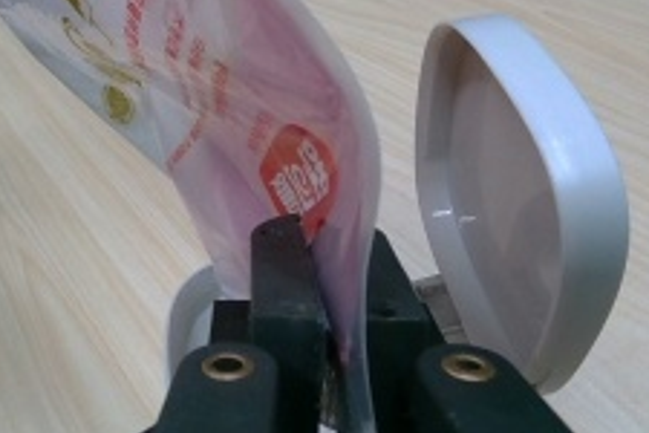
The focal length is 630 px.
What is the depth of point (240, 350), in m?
0.074
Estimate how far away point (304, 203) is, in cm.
11.6
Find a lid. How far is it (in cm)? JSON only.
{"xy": [546, 189], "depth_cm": 10.6}
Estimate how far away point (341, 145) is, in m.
0.093
